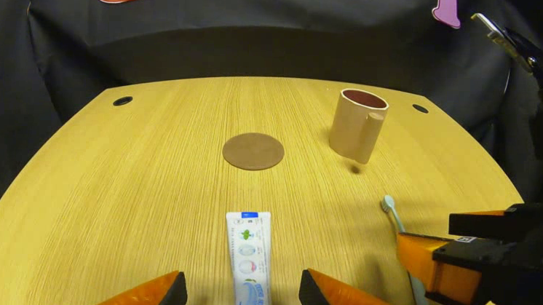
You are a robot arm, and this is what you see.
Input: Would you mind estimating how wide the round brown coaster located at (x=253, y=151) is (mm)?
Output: Approx. 84 mm.
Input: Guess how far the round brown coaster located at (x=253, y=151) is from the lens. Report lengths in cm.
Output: Approx. 30.7 cm.
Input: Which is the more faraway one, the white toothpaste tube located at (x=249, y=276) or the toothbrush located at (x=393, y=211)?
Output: The toothbrush.
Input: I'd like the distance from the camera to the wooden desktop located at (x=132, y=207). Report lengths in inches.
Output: Approx. 9.3 in.
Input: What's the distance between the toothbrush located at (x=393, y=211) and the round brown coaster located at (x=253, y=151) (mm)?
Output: Approx. 198 mm.
